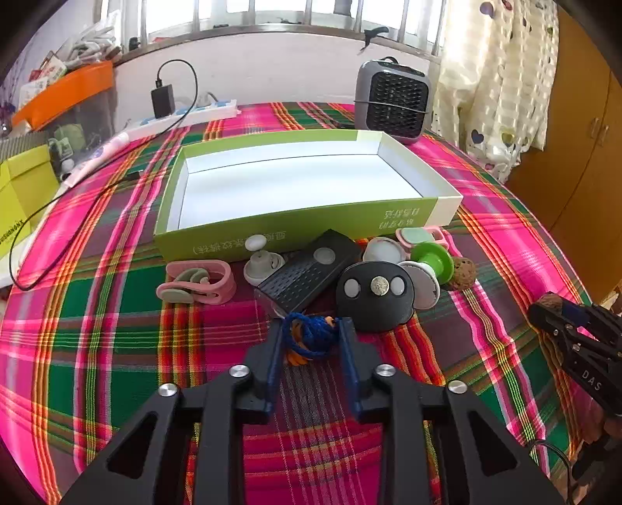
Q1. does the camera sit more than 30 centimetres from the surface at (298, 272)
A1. Nope

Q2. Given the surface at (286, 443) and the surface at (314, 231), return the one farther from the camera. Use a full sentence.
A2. Comparing the surface at (286, 443) with the surface at (314, 231), the object at greater depth is the surface at (314, 231).

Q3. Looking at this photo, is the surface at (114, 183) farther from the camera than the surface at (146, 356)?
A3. Yep

